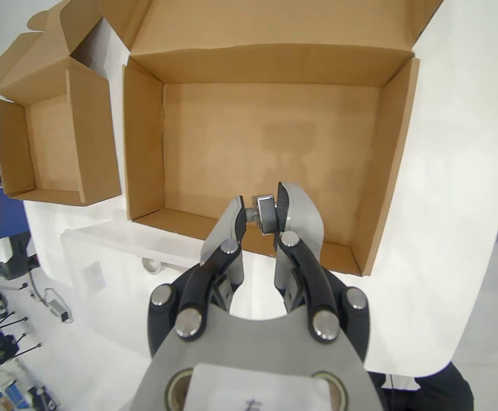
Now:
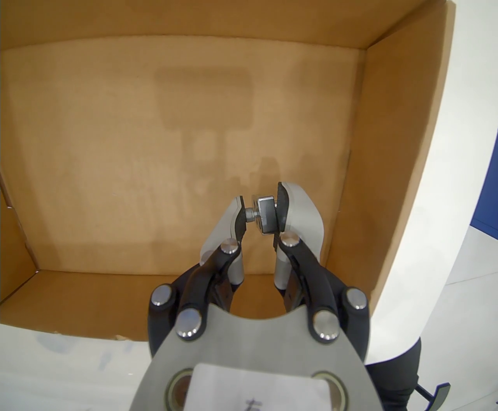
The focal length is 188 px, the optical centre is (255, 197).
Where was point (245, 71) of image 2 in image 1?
[307, 102]
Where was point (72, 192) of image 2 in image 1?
[201, 163]
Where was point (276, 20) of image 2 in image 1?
[325, 77]
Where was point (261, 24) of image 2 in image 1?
[318, 79]
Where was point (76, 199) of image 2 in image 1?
[202, 167]
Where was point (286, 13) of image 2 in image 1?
[331, 74]
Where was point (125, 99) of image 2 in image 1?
[241, 115]
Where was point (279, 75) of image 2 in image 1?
[327, 105]
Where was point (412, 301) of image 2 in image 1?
[443, 306]
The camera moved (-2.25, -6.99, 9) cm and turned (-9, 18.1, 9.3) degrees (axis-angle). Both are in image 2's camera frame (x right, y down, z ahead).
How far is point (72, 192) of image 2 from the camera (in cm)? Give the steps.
Same point in image 1: (201, 163)
Lens distortion: too large to triangulate
Depth ≈ 14.6 cm
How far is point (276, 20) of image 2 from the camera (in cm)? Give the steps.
Same point in image 1: (325, 77)
Lens distortion: too large to triangulate
Depth ≈ 10.5 cm
